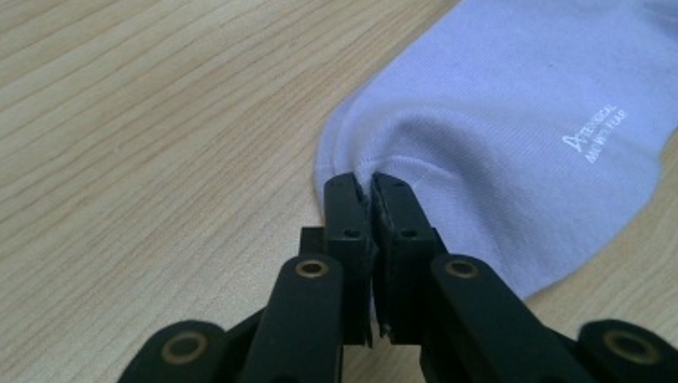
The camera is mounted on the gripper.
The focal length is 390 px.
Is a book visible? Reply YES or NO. NO
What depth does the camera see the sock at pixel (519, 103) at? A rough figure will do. approx. 5 inches
